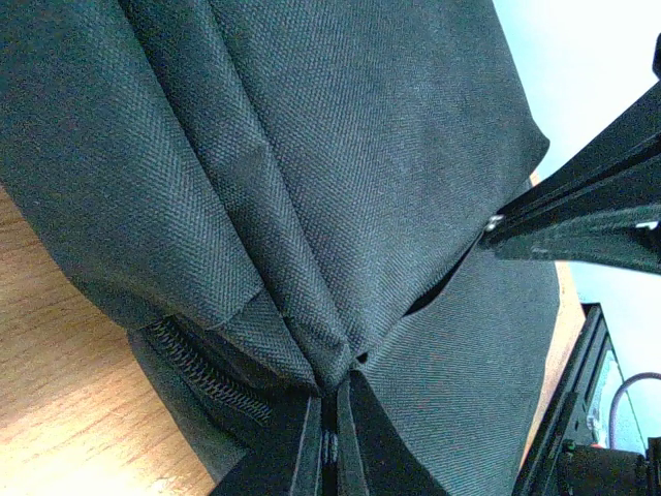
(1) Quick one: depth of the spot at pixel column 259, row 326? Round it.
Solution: 8 cm.
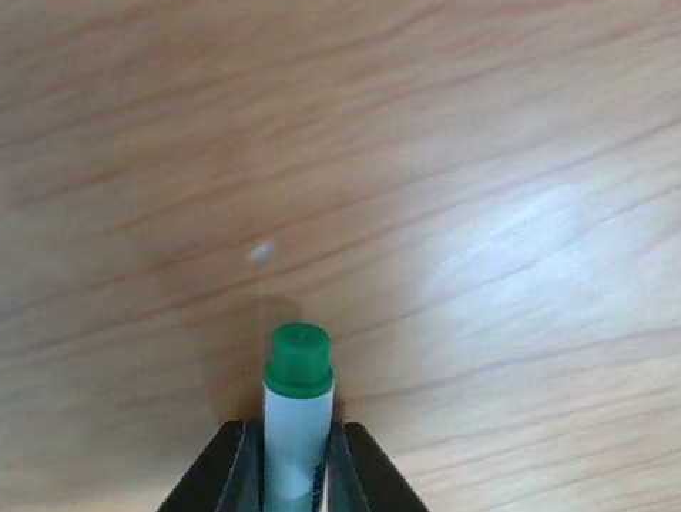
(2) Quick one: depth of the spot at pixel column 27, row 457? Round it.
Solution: 9 cm.
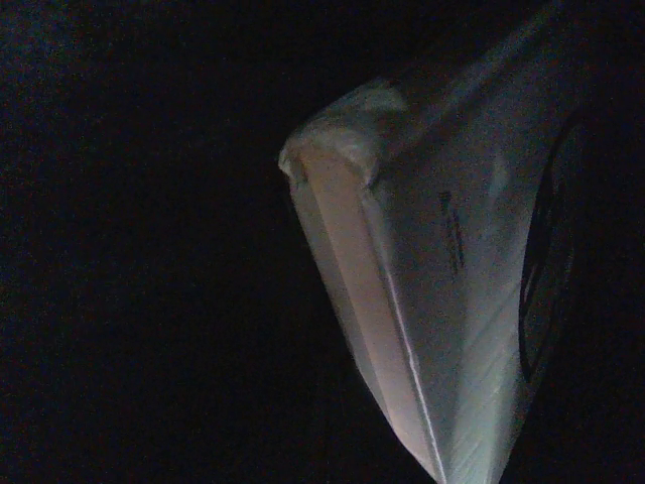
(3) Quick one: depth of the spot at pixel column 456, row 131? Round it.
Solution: 8 cm.
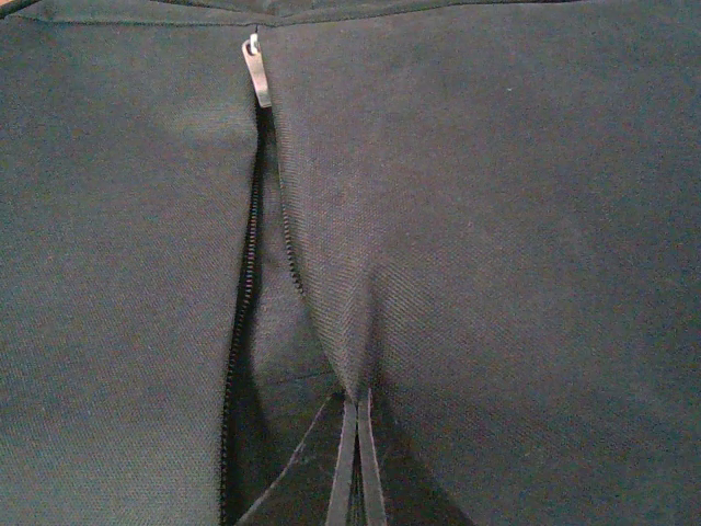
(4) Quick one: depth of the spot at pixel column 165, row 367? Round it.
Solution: 13 cm.
